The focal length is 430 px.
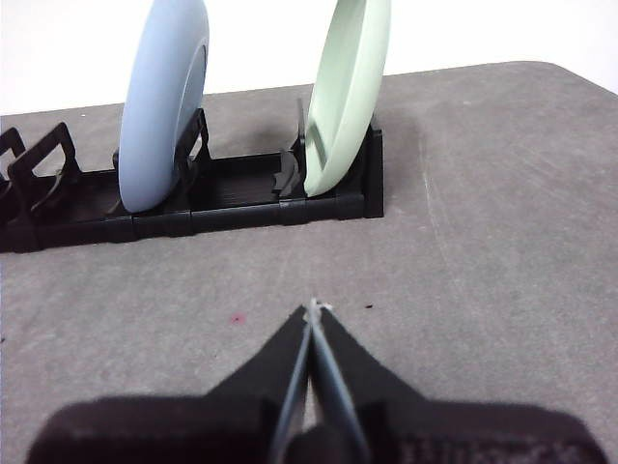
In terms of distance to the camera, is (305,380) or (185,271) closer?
(305,380)

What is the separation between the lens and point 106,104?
0.718 m

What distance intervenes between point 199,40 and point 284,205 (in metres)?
0.146

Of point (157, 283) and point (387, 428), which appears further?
point (157, 283)

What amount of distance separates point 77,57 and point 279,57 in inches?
12.22

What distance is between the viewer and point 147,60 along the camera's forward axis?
0.284 meters

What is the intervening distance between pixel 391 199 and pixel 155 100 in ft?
0.710

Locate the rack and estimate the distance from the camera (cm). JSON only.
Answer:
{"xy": [194, 209], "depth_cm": 38.1}

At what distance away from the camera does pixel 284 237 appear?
0.367 m

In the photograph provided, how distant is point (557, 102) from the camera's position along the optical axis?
1.827 ft

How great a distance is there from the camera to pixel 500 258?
32.1 cm

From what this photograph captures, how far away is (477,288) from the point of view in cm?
29.8

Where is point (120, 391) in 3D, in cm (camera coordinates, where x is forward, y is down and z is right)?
(25.3, 9.3, -11.3)

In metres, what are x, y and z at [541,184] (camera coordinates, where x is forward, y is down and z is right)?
(0.401, -0.043, 0.206)

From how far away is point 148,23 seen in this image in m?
0.285

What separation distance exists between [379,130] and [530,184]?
166 millimetres

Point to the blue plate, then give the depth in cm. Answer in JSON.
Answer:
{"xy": [164, 98], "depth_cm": 30.1}

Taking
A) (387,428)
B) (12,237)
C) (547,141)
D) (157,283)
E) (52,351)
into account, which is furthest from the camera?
(547,141)

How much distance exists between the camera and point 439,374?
9.62 inches
